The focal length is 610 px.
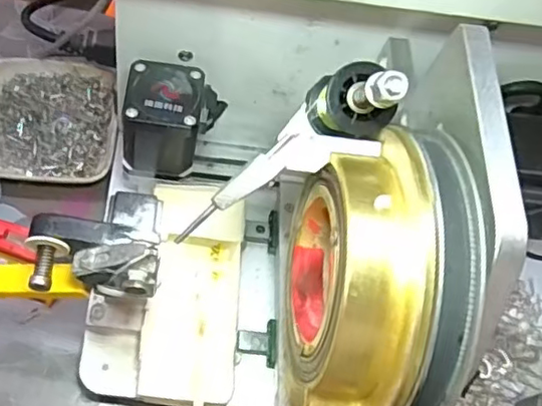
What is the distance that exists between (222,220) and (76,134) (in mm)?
125

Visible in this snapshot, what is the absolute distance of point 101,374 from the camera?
340 mm

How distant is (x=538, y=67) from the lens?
14.21 inches

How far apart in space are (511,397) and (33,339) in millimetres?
285

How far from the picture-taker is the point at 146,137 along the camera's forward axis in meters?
0.352

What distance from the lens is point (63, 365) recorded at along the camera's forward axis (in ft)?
1.168

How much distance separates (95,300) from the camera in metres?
0.348

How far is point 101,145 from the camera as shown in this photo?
40.4 cm

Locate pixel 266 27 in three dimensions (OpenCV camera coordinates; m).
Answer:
(-0.004, -0.093, 0.328)

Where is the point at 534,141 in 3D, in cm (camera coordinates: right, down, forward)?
(13.4, -3.2, 34.4)

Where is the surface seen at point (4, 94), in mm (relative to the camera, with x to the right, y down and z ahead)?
(-193, -78, 419)

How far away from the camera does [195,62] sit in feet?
1.141

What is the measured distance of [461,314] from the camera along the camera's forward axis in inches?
8.11

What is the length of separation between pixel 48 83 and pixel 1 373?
0.667 feet

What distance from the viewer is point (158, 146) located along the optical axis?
0.364 meters
